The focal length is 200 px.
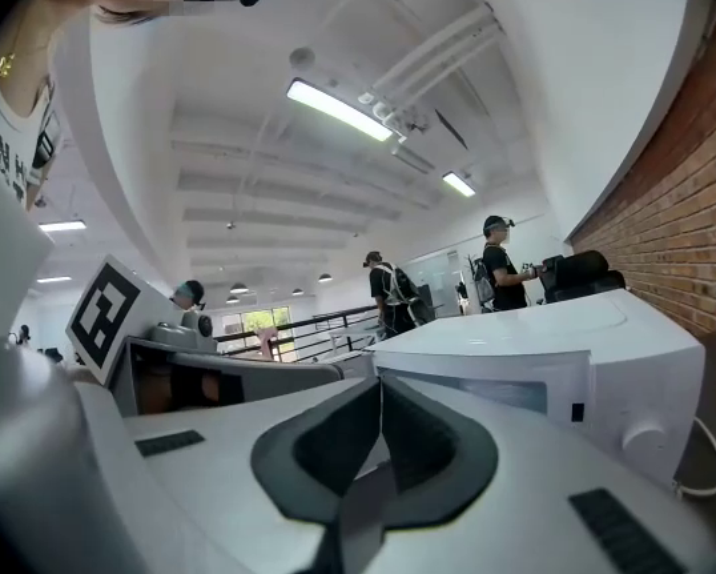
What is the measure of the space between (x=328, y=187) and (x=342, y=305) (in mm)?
2795

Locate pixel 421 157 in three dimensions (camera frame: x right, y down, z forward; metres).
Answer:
(0.801, -1.706, 2.254)

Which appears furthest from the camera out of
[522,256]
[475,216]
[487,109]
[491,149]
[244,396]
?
[475,216]

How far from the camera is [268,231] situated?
4.51m

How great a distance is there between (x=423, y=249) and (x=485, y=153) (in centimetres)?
271.6

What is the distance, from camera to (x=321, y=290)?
210.26 inches

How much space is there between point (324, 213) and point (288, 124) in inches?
98.89

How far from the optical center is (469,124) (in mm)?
1958

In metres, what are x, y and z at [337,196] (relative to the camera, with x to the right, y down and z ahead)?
(-0.471, -1.940, 4.080)

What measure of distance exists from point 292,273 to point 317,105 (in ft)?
14.51

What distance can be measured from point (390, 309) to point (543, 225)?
356.2 cm

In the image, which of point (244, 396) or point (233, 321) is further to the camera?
point (233, 321)

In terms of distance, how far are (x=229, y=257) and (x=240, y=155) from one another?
3.46m

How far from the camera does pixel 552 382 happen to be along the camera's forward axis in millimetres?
130

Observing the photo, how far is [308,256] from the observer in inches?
215.83

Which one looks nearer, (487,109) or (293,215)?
(487,109)

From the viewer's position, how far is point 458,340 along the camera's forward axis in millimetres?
275

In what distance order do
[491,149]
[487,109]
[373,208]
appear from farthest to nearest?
[373,208], [491,149], [487,109]

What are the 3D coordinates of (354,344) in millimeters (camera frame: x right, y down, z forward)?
(-68, 1030, 3549)

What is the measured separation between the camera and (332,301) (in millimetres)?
5192

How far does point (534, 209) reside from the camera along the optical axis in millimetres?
2905

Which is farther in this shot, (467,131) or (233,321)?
(233,321)

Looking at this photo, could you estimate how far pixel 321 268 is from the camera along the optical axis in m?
5.45
